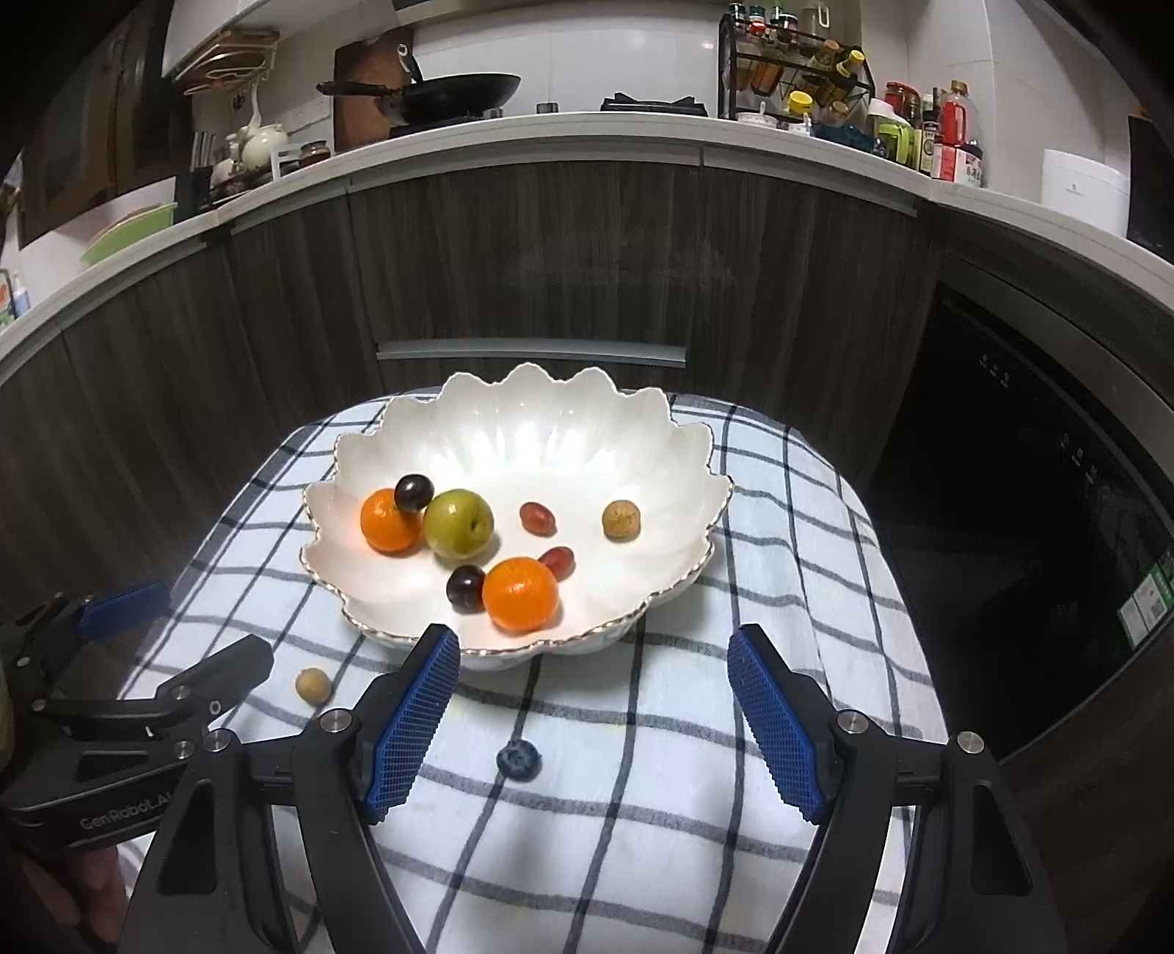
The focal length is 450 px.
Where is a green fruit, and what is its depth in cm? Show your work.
Position in the image: (459, 523)
Edges: (423, 538), (493, 516)
Size in the image = sqrt((493 - 423)^2 + (538 - 516)^2) = 73 px
True size ≈ 4.9 cm
Depth = focal length * true size / size in the image = 450 * 4.9 / 73 = 30.2 cm
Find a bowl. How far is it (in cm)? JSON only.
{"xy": [682, 470], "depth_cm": 32.1}
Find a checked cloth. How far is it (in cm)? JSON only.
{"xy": [660, 829], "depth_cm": 17.8}
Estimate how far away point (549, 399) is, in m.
0.392
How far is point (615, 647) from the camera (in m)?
0.262
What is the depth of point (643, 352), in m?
0.726
